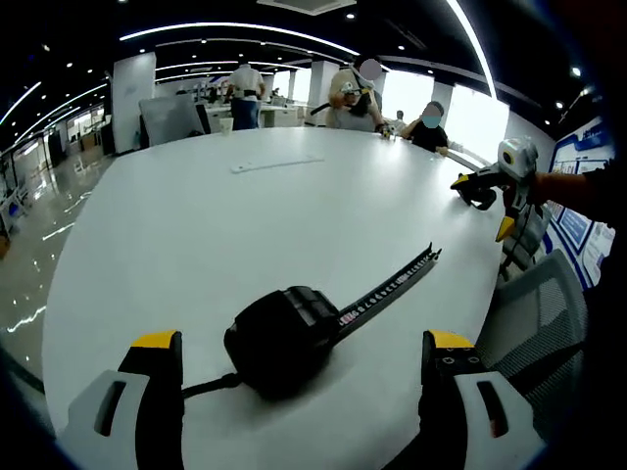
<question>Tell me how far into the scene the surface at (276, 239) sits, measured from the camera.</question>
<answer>30.5 centimeters</answer>
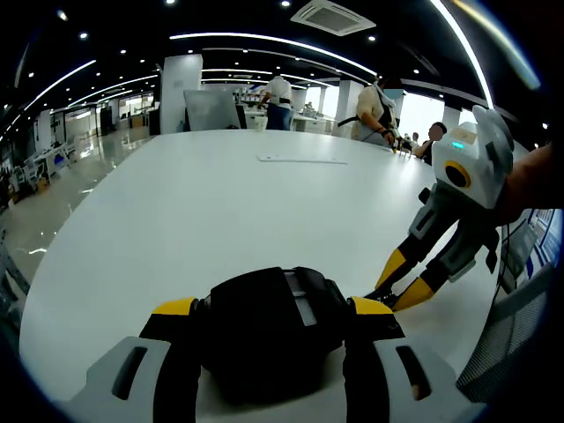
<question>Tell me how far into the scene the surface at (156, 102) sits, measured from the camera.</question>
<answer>317.0 centimeters</answer>
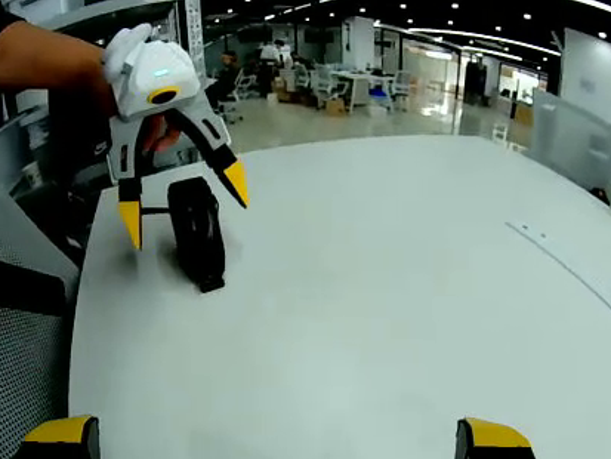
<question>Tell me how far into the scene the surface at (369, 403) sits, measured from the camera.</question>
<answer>18.3 centimeters</answer>
